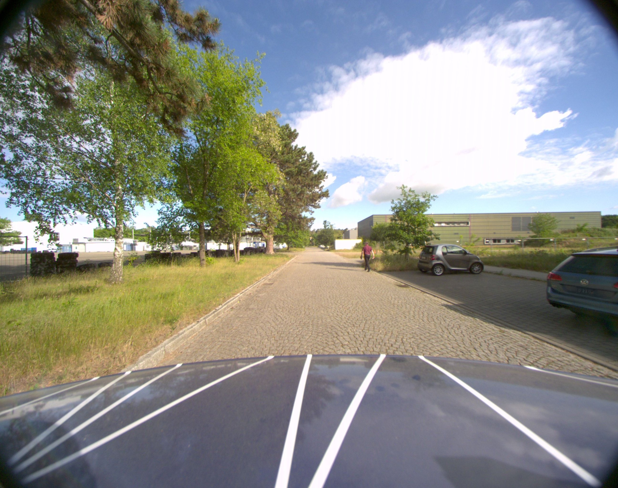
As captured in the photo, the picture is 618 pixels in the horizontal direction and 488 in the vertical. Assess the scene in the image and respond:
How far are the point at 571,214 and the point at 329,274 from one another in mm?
93915

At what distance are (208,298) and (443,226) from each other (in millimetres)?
73720

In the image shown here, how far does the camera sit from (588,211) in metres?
64.7

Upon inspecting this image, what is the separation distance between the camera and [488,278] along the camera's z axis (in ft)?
32.6

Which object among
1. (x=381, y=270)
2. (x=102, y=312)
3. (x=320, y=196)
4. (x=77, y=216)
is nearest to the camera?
(x=102, y=312)

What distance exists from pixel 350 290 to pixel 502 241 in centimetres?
7998

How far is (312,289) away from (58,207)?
815 cm

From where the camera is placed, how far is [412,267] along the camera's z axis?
13.1 metres

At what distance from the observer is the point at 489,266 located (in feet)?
44.5

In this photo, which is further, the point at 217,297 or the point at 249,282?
the point at 249,282

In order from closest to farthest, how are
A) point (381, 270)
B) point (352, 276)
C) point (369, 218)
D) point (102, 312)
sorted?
point (102, 312) → point (352, 276) → point (381, 270) → point (369, 218)

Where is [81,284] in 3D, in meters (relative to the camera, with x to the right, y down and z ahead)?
(-7.85, 1.30, 7.44)

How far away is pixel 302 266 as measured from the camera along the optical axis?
16867mm

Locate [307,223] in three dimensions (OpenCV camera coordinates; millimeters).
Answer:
(-402, -3366, 32560)

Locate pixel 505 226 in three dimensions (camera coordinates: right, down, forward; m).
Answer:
(58.37, -6.14, 65.00)

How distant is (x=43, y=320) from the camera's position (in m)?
3.69

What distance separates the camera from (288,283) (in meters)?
9.92

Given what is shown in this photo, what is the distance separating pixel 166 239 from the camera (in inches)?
542

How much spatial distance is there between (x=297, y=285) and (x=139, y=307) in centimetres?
573

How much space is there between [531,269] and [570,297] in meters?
9.52

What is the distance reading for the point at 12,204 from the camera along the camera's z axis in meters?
6.19

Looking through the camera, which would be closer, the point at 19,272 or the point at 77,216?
the point at 77,216

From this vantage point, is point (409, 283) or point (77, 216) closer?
point (77, 216)
